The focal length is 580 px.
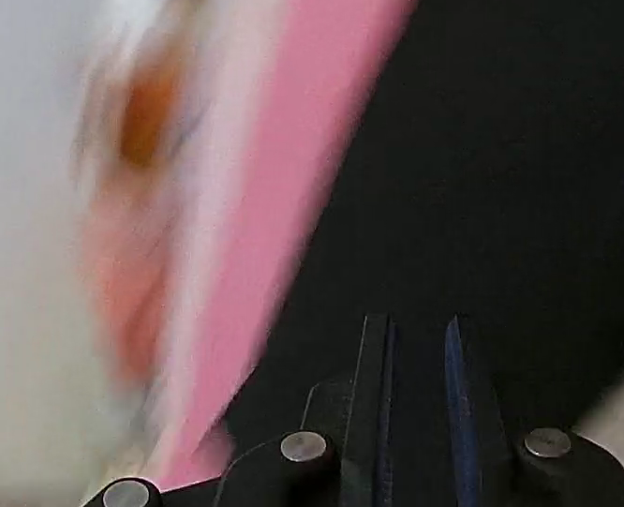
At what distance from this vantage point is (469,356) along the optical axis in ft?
0.341

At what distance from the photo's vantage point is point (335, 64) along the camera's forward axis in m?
0.349

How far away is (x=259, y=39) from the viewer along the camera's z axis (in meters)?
0.495

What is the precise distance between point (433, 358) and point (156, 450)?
3.001ft

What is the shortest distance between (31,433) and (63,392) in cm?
18.1

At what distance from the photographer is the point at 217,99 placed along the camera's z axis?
62.1cm

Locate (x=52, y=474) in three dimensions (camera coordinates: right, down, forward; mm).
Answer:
(-668, 562, 1276)

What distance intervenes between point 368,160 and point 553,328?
141 mm

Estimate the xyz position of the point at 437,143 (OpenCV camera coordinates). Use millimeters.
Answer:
(55, -48, 248)

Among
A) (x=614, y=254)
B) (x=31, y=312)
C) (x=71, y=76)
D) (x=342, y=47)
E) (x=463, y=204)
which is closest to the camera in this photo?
(x=614, y=254)

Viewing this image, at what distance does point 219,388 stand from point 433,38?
18.54 inches

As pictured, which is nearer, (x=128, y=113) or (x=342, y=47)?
(x=342, y=47)

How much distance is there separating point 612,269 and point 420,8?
16.0 cm

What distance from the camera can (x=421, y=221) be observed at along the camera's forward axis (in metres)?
0.259

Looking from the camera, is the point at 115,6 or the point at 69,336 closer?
the point at 115,6

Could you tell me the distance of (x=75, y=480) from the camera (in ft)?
4.304

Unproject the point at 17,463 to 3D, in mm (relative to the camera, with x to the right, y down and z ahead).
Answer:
(-733, 521, 1216)

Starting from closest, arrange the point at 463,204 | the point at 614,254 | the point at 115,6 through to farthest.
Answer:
the point at 614,254 → the point at 463,204 → the point at 115,6

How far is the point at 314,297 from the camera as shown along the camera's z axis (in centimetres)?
35.4

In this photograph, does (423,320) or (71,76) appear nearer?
(423,320)

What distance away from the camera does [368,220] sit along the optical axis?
0.298 metres

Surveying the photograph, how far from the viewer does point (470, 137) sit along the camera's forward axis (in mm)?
227

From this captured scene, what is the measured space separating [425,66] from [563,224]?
10.8 cm
